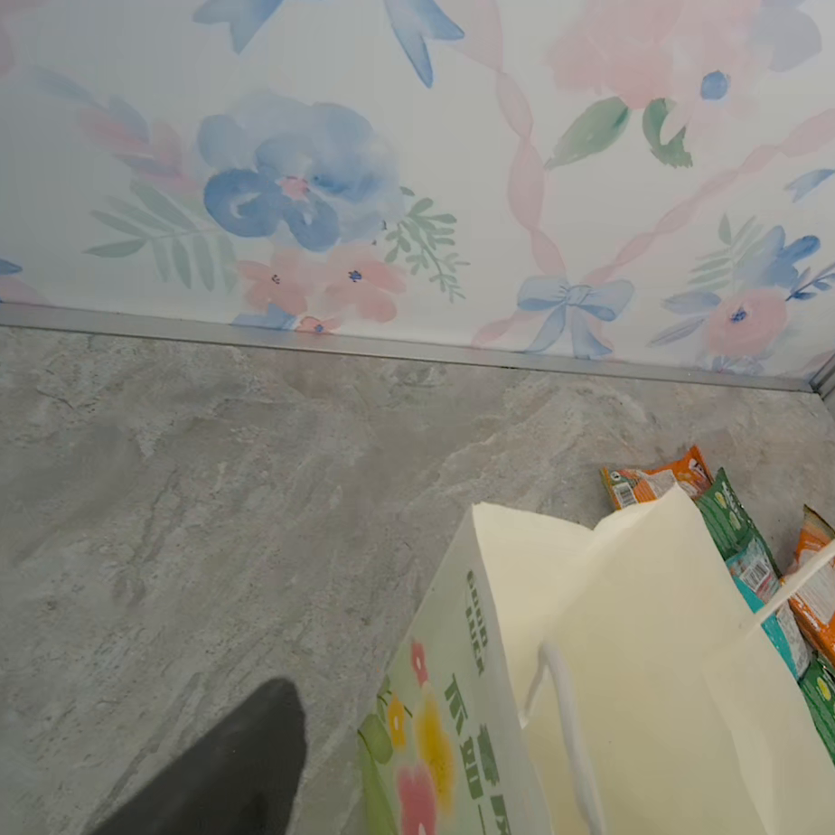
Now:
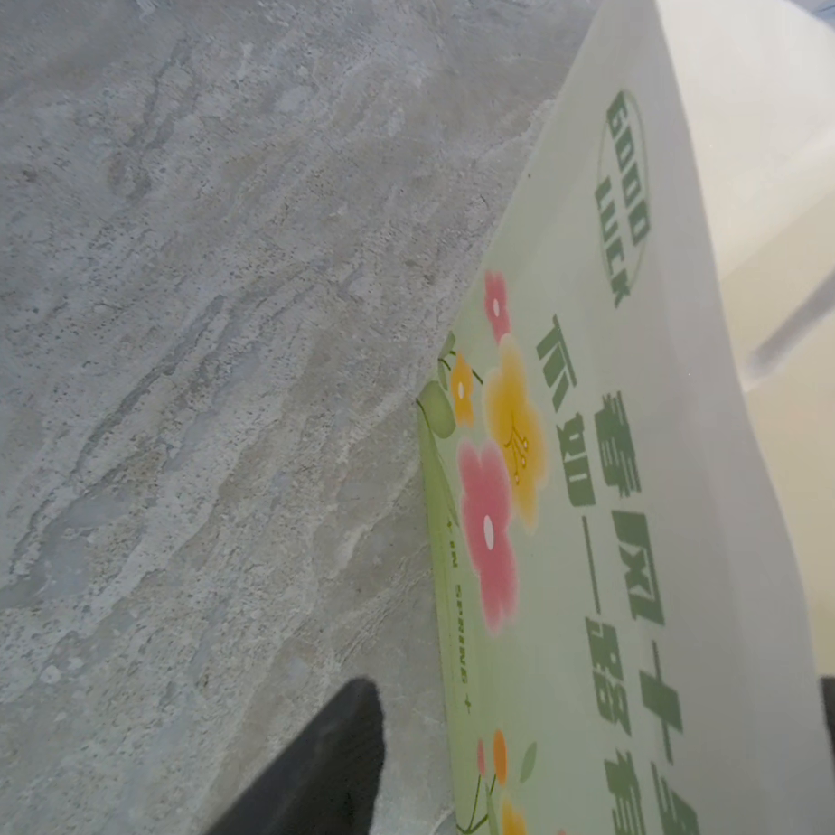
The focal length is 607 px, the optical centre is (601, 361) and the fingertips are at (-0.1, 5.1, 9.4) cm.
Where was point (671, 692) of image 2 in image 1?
out of view
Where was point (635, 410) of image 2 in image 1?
[492, 737]
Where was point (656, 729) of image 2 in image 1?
out of view
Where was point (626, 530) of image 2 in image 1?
[497, 807]
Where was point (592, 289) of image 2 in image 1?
[468, 663]
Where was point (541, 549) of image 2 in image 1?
out of view
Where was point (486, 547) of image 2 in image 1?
out of view
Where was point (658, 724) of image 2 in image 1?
out of view
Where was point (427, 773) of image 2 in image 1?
out of view
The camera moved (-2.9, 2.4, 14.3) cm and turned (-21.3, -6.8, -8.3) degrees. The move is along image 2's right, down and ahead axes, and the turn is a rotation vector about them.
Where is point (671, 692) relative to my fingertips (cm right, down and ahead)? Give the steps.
Same point in image 1: out of view, so can't triangulate
Estimated depth: about 10.2 cm
Right of the camera: about 1.2 cm
Down from the camera: about 5.2 cm
Offset = (right, down, depth) - fingertips = (1.2, 5.2, 10.2) - (-0.1, 5.1, 9.4) = (1.3, 0.1, 0.8) cm
Would closing now pinch that exact spot? maybe
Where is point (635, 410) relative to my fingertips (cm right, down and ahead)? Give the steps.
Same point in image 1: (492, 737)
Lens distortion: small
With the camera's turn undone = (492, 737) rotated by (21.3, 6.8, 8.3) degrees = (545, 459)
Disparity in x = 545 - 635 = -90 px
Pixels from centre = 545 - 601 = -56 px
Depth = (focal length * move right - pixels from centre * move ahead) / disparity = (607 * (-2.9) - (-56) * 14.3) / (-90) = (-1760.3 - (-800.8)) / (-90) = -959.5 / (-90) = 10.7 cm
Right of the camera = (x - centre x) * depth / focal length = (635 - 601) * 10.7 / 607 = 0.6 cm
Down from the camera = (y - centre y) * depth / focal length = (410 - 361) * 10.7 / 607 = 0.9 cm
Offset = (right, down, depth) - fingertips = (0.6, 0.9, 10.7) - (-0.1, 5.1, 9.4) = (0.7, -4.2, 1.3) cm
Would closing now pinch that exact spot? no
